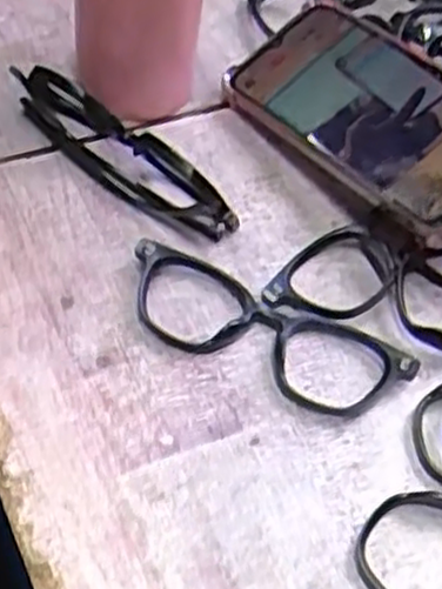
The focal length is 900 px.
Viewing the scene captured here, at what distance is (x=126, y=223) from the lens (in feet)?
1.500

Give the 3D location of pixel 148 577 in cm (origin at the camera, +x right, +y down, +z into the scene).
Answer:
(-2.9, 11.3, 34.8)

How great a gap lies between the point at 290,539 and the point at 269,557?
0.012 m

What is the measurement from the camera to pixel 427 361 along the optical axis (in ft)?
1.404

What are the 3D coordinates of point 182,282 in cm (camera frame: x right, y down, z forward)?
(-1.9, -0.5, 43.9)

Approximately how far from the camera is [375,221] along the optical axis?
46.1 centimetres

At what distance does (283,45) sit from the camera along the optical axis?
1.691 ft

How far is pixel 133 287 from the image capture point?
43.2 cm

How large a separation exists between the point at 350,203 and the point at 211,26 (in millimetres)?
155

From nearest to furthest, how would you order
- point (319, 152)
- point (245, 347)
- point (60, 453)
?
point (60, 453), point (245, 347), point (319, 152)

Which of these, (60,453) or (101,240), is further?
(101,240)

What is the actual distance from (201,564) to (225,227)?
0.579 feet

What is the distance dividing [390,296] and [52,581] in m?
0.205

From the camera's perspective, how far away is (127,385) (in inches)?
15.76

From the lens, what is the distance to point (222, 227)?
1.500 ft

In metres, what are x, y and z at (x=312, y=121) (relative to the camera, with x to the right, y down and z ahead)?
(0.047, -0.089, 0.486)

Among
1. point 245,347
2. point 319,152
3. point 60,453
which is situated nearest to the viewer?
point 60,453

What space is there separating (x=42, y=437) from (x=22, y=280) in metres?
0.088

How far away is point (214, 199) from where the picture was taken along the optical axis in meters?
0.460

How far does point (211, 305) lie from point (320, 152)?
10.4 centimetres

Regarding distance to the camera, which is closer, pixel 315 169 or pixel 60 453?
pixel 60 453

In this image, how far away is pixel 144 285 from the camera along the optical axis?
43.3 centimetres

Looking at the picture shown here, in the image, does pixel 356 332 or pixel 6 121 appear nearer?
pixel 356 332
